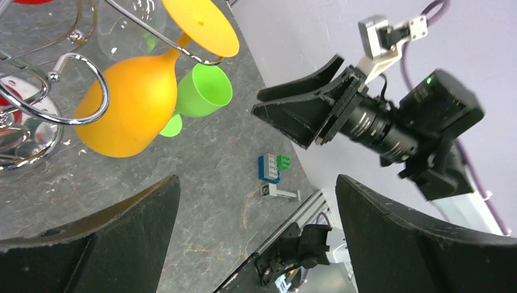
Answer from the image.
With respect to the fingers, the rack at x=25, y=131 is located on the left.
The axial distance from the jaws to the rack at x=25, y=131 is 16.6 cm.
